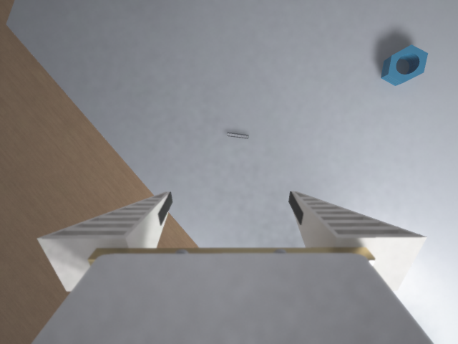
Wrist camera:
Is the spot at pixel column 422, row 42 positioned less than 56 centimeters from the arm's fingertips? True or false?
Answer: true
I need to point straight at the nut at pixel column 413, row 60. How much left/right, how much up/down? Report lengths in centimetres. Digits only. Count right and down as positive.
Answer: (+19.9, -8.9)
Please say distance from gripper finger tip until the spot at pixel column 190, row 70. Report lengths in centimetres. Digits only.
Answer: 23.6
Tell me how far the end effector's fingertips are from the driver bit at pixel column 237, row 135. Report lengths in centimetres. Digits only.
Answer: 17.0
